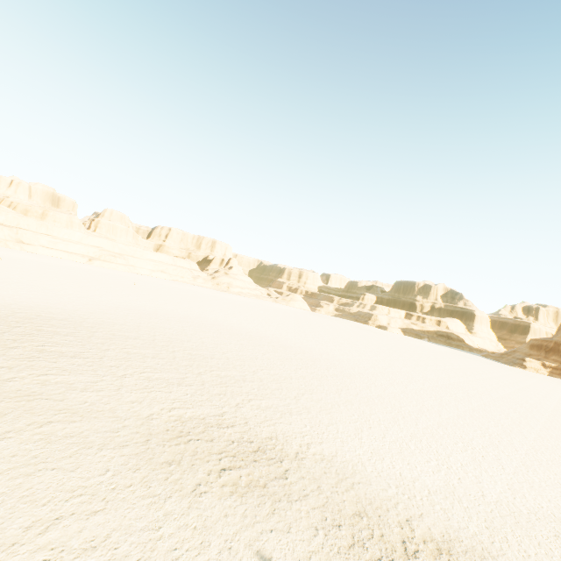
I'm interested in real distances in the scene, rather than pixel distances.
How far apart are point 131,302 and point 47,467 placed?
28123 millimetres

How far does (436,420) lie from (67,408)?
18.1m

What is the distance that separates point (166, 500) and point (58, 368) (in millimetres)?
8567

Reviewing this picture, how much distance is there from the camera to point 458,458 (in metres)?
12.2

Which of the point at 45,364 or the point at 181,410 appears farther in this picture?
the point at 45,364

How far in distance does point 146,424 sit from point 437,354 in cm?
6127

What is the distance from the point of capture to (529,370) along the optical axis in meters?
65.6

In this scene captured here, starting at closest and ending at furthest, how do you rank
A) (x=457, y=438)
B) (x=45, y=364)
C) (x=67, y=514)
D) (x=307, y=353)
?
(x=67, y=514) < (x=45, y=364) < (x=457, y=438) < (x=307, y=353)

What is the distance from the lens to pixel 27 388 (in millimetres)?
9633

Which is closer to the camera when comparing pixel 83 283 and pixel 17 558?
pixel 17 558

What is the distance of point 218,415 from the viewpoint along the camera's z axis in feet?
35.9

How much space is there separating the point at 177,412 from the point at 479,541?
9.82 m

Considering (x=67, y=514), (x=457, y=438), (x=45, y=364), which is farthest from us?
(x=457, y=438)

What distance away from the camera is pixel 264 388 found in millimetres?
14938

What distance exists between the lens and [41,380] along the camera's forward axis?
10.4 m

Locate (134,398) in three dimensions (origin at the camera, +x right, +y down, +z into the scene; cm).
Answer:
(-556, 450, 1070)

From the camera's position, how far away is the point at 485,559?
691cm

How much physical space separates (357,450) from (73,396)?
10.5 meters

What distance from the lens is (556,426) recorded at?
21625mm

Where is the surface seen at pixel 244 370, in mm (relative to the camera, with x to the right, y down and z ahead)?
(-2187, 5535, 17281)

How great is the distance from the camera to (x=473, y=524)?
319 inches

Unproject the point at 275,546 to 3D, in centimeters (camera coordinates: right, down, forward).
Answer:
(-10, 562, 592)

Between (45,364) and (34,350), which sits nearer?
(45,364)
